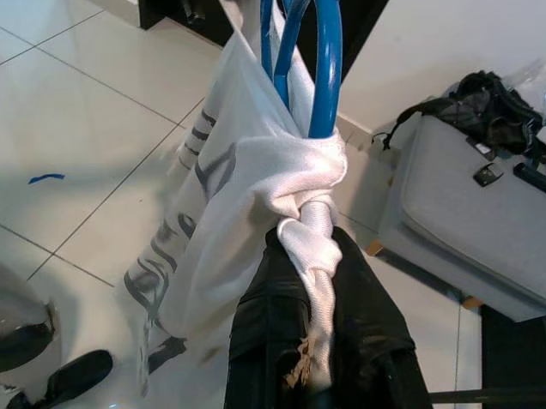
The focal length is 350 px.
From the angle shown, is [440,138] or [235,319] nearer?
[235,319]

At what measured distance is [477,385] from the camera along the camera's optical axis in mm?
969

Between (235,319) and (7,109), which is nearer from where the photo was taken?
(235,319)

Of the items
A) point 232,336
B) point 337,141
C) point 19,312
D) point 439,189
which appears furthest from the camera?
point 439,189

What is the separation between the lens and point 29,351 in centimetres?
42.0

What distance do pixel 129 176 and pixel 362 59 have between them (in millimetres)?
813

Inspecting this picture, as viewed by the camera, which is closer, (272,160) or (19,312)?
(272,160)

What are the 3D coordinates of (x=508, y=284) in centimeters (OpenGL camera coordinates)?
(57.1, -19.3, -83.4)

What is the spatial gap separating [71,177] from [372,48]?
97.1 cm

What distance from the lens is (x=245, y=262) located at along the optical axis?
117 mm

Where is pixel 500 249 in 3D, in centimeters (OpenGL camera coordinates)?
(53.6, -10.5, -80.9)

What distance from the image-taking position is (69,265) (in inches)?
33.93

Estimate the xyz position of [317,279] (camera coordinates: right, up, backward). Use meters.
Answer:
(0.009, -0.015, -0.067)

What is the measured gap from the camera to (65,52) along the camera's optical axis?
1.176 m

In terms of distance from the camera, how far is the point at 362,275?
0.071m

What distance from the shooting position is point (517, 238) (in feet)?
2.727

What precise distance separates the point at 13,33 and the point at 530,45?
157.0cm

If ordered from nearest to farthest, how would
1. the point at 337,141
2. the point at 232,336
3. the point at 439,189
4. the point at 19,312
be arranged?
the point at 232,336 < the point at 337,141 < the point at 19,312 < the point at 439,189

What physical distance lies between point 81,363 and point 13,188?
0.512 metres

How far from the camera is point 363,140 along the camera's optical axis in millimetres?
1304

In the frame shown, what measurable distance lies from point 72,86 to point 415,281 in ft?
4.130

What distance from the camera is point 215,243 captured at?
120mm

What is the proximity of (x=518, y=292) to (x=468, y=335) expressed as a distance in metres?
0.250
